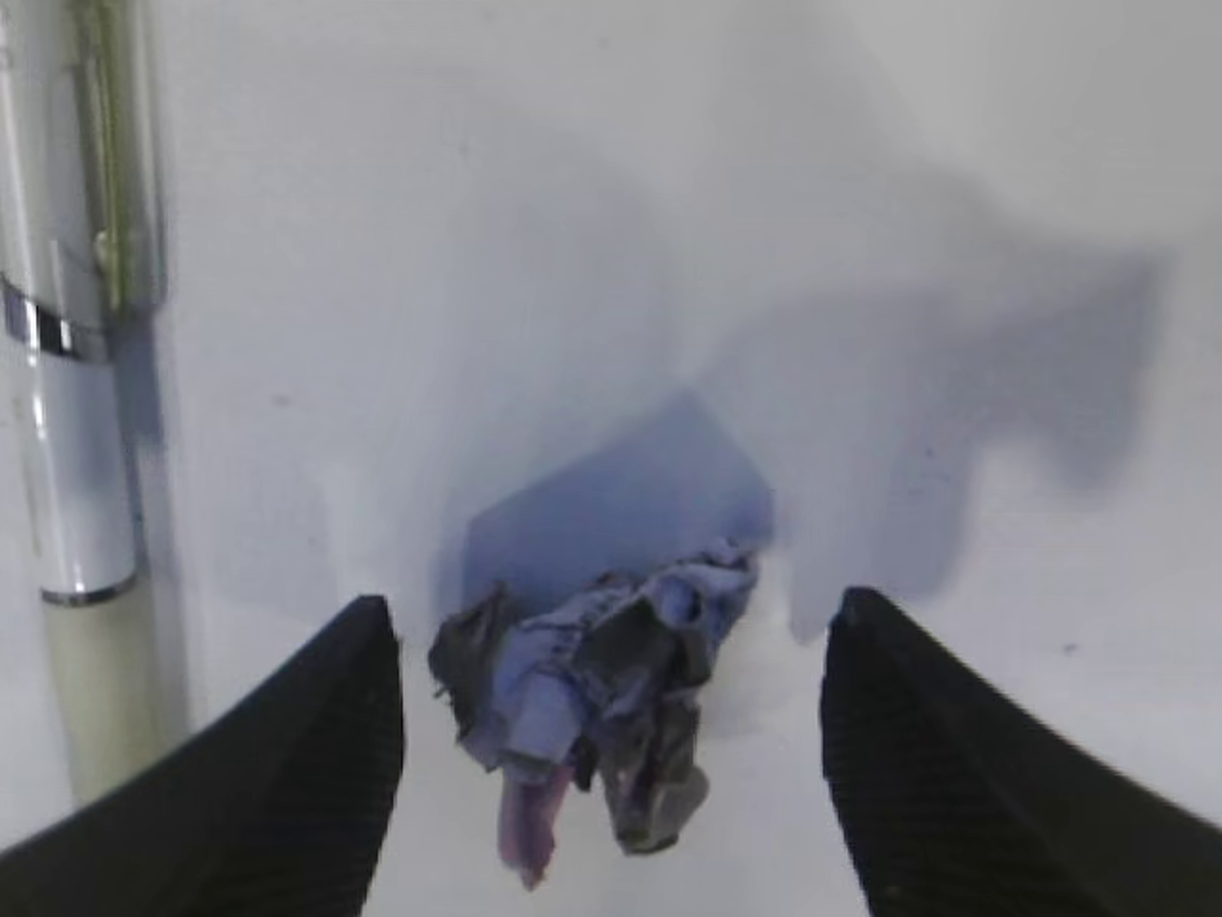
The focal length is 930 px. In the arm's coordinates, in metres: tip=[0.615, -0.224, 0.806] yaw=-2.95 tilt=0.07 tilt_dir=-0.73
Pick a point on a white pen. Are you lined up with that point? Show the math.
White pen: pixel (69, 220)
Going straight down, the gripper lands at: (605, 618)
Offset right in the picture: about -0.065 m
Offset up in the picture: about 0.048 m
Picture right, in the arm's axes = (cos(yaw), sin(yaw)) = (cos(-2.95), sin(-2.95)) = (-0.982, -0.190)
Picture up, in the arm's axes = (-sin(yaw), cos(yaw)) = (0.190, -0.982)
Move = offset right * picture right + offset up * picture up = -0.065 * (-0.982, -0.190) + 0.048 * (0.190, -0.982) = (0.073, -0.035) m
New position = tip + move = (0.615, -0.224) + (0.073, -0.035) = (0.688, -0.259) m
Distance to move = sqrt(0.073^2 + (-0.035)^2) = 0.081 m
Lined up (within 0.02 m)? 0.081 >= 0.02, so no
